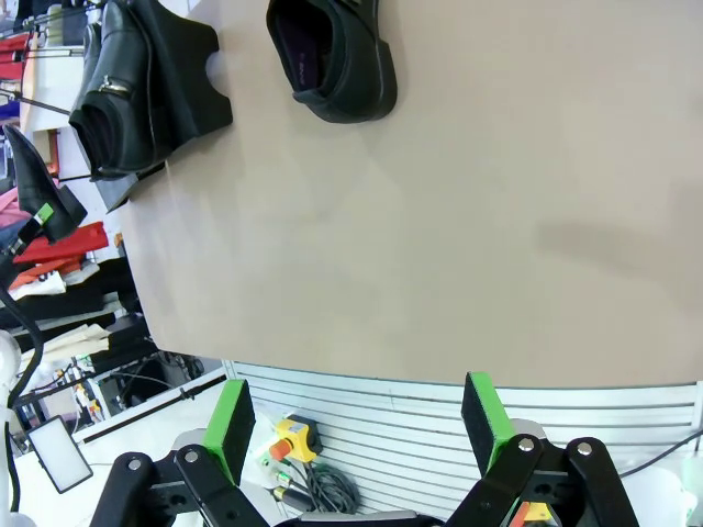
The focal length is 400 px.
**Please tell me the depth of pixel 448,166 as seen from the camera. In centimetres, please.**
34.7 centimetres

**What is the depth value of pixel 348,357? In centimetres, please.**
48.9 centimetres

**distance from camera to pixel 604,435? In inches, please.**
16.8 inches

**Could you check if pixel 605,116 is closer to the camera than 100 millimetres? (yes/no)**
no

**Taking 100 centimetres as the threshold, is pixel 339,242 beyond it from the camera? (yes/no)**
no

